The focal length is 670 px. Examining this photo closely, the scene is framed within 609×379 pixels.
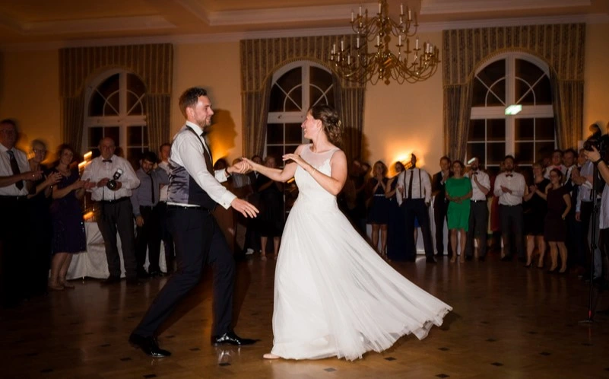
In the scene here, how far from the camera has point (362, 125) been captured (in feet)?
38.6

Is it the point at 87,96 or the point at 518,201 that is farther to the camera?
the point at 87,96

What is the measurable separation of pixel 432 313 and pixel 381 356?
47cm

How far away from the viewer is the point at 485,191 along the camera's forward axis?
10.3 m

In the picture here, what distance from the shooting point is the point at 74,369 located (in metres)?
3.99

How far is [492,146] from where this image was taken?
11750mm

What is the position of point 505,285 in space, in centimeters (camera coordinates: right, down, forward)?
(222, 106, 746)

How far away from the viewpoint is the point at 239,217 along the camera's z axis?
1041cm

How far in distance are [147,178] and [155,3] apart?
10.9ft

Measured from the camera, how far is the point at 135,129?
13023 millimetres

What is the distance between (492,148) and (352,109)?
2.53 m

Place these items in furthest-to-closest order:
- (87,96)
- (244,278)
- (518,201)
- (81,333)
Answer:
(87,96) → (518,201) → (244,278) → (81,333)

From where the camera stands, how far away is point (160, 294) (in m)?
4.27

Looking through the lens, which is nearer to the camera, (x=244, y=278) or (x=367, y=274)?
(x=367, y=274)

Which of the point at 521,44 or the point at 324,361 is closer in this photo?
the point at 324,361

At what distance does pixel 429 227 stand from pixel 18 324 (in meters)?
6.47

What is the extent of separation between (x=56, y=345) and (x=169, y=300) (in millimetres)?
1005

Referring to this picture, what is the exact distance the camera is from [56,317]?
18.6 feet

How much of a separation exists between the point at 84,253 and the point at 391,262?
4332 millimetres

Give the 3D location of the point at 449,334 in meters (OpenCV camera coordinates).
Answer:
(1.05, 1.05, 4.89)

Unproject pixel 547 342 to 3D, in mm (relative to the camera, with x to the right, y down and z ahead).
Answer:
(1692, 1063, 4695)

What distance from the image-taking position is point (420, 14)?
10.9 m

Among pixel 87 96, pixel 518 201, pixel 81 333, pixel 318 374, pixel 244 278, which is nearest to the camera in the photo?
pixel 318 374
